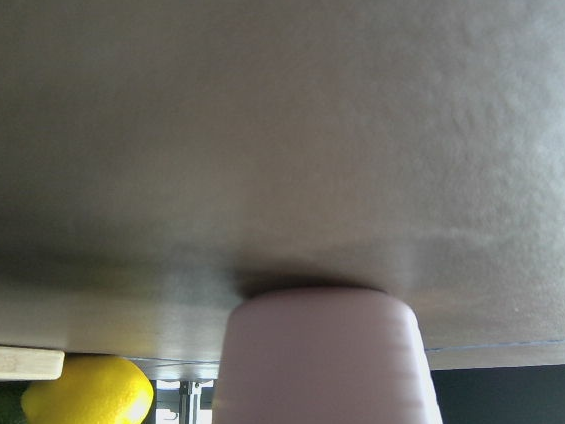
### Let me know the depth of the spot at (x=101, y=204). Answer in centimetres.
7.0 centimetres

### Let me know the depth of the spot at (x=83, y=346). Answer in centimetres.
27.5 centimetres

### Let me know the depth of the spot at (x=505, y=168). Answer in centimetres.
6.1 centimetres

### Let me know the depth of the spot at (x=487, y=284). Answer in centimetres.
13.0 centimetres

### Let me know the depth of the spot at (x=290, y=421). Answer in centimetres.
13.8 centimetres

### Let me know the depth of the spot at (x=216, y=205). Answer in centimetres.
7.1 centimetres

